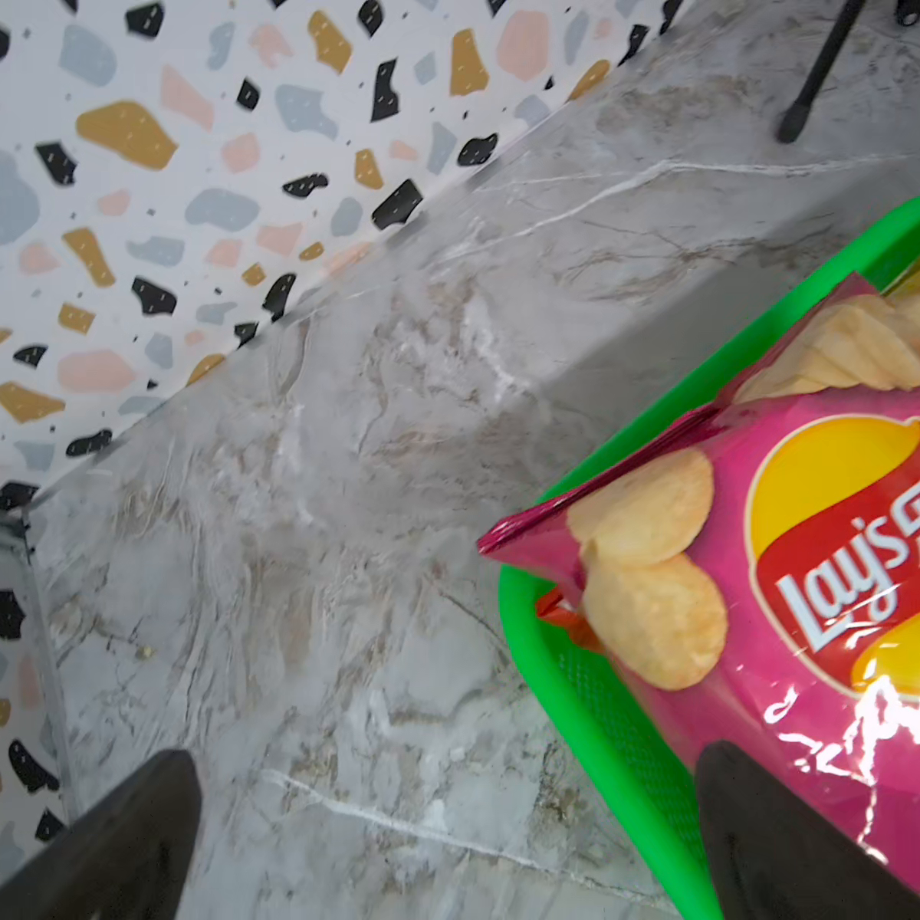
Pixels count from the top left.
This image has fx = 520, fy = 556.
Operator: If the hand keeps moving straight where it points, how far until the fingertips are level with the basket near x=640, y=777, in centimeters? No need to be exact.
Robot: 10
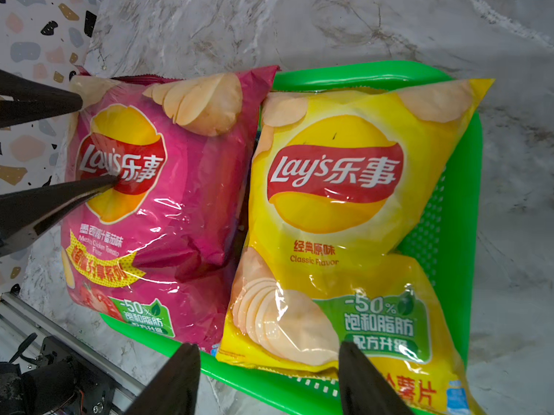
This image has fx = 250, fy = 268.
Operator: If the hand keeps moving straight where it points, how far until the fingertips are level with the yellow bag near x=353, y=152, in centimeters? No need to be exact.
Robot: 8
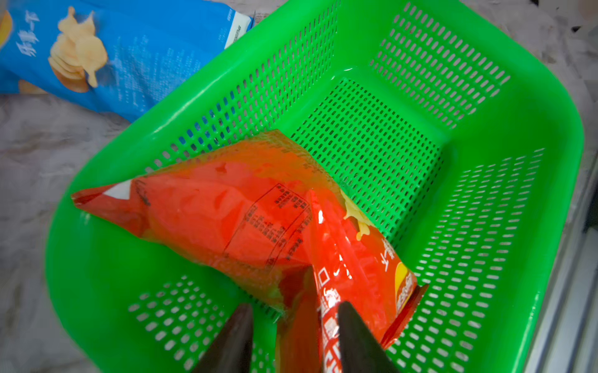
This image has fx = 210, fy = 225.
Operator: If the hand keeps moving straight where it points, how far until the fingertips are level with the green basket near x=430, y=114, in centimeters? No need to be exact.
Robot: 22
